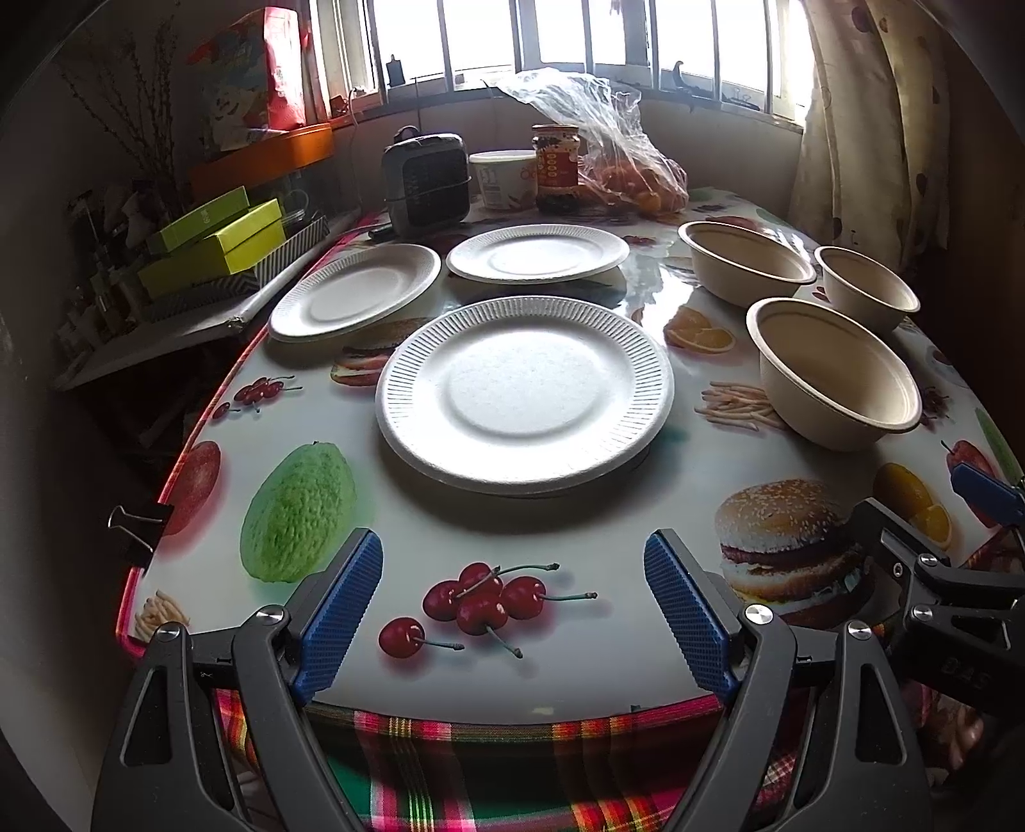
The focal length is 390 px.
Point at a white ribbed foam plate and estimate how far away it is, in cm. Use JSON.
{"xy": [528, 394], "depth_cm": 23.0}
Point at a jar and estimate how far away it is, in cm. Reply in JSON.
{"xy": [557, 143], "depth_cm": 42.2}
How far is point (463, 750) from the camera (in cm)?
10.9
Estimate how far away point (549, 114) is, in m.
0.462
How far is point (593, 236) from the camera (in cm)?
38.1
